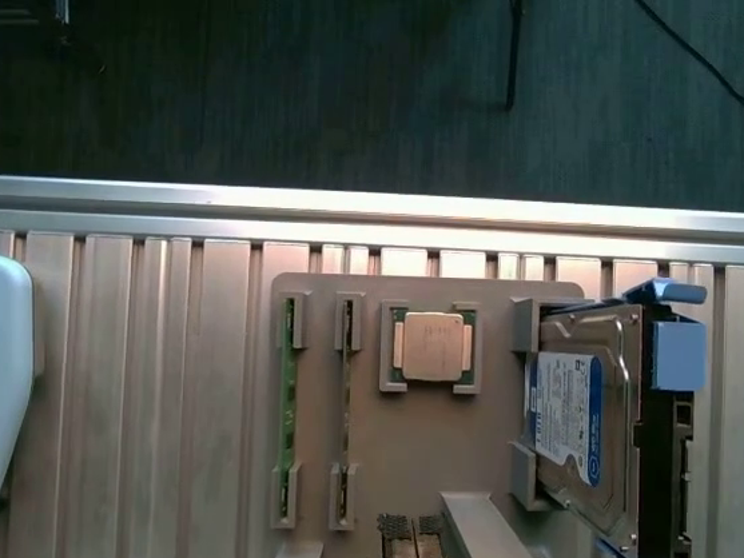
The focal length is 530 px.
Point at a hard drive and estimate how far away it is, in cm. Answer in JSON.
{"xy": [615, 379], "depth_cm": 21.9}
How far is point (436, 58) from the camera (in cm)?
121.6
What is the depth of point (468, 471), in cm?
34.7
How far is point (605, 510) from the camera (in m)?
0.22
